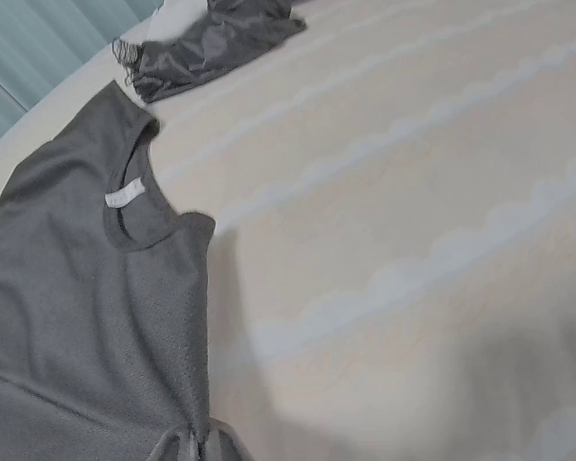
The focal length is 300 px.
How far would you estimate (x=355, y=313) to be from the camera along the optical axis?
0.373 feet

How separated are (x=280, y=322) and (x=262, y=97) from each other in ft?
0.603

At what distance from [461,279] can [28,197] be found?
1.224 ft

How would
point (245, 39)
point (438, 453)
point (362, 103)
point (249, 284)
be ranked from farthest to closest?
point (245, 39) → point (362, 103) → point (249, 284) → point (438, 453)

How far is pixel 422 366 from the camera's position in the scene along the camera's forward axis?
0.096 meters

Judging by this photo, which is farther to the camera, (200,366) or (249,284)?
(249,284)

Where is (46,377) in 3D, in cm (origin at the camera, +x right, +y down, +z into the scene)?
(-12.9, 8.1, 11.6)

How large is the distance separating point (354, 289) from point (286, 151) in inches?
3.88

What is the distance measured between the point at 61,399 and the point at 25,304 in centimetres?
9.8

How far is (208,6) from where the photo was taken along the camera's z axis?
11.11 inches

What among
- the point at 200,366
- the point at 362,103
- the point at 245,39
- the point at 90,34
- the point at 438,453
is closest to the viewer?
the point at 438,453

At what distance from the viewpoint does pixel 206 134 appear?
22.8cm

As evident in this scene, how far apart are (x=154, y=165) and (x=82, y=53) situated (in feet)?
5.058

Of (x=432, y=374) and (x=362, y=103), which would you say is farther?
(x=362, y=103)

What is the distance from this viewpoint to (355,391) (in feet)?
0.317

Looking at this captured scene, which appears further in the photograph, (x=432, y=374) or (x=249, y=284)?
(x=249, y=284)

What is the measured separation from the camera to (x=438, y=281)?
0.367 feet

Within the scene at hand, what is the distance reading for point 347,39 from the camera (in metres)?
0.255

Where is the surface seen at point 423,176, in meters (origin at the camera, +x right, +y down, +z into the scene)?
(0.064, -0.026, 0.143)

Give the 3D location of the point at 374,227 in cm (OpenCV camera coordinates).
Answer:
(3.7, -0.1, 13.4)

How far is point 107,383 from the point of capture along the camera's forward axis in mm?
109

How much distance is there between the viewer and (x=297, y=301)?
0.405 ft

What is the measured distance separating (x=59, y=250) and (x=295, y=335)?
0.619 feet
